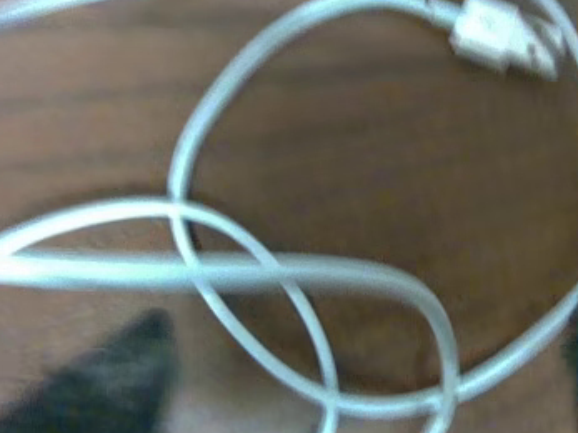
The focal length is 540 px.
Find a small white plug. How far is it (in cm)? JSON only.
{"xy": [502, 37], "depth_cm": 13.7}
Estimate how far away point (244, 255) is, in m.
0.130
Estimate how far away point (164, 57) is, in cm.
13.8
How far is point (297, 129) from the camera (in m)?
0.135
